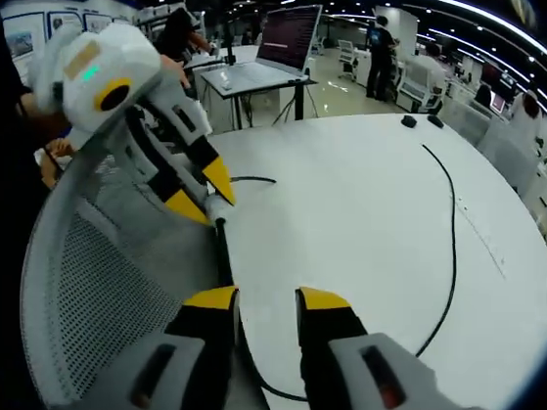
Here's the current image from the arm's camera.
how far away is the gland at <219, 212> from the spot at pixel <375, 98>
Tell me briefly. Going straight from the spot at pixel <375, 98> to the gland at <219, 212> covers 371.9 cm.
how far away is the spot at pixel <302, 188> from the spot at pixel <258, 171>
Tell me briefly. Going straight from the spot at pixel <258, 171> to the spot at pixel <302, 188> covers 10.7 cm.
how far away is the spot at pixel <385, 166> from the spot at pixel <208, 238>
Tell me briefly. Going straight from the spot at pixel <208, 238> to the spot at pixel <385, 166> covers 44.5 cm.
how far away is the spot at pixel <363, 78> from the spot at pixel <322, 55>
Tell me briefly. Going straight from the spot at pixel <322, 55> to the spot at pixel <363, 78> covers 228.9 cm.
